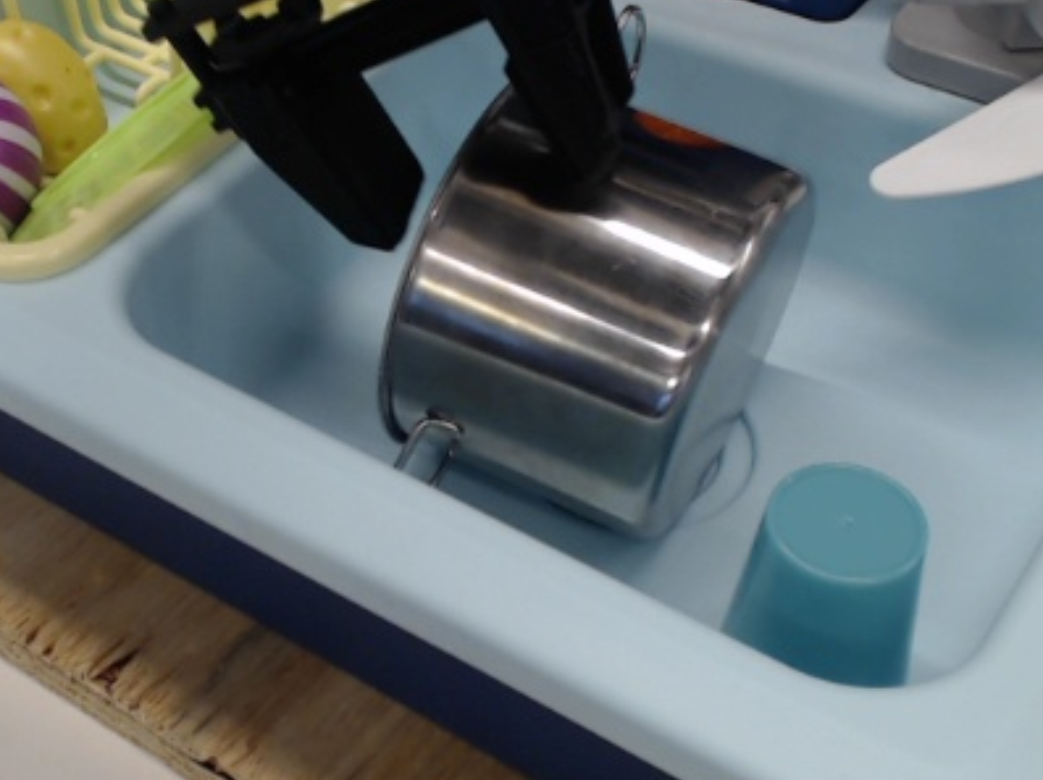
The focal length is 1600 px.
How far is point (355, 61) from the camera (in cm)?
32.8
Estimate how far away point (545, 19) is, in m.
0.299
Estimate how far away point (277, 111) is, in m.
0.330
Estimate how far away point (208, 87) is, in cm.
34.2
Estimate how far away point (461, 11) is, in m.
0.313
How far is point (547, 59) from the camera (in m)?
0.305
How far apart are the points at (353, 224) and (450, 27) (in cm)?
5.3
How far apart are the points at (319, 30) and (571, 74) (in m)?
0.057
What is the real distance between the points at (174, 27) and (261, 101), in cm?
2.4
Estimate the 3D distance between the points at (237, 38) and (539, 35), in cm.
6.8
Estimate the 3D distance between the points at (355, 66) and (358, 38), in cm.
0.7
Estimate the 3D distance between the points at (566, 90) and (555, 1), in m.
0.019
